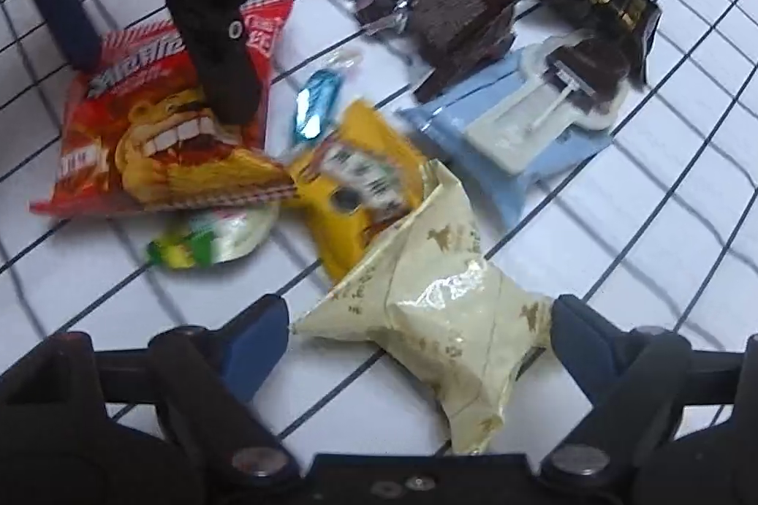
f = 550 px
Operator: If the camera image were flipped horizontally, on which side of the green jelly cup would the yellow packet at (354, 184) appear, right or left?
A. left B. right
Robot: A
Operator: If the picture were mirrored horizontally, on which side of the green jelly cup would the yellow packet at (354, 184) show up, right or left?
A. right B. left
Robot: B
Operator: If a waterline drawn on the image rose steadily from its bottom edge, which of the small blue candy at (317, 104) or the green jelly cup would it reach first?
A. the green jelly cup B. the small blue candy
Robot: A
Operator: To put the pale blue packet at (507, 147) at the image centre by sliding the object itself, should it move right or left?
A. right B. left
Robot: B
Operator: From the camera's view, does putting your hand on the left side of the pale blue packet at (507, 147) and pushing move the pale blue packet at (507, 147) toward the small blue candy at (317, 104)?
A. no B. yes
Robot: A
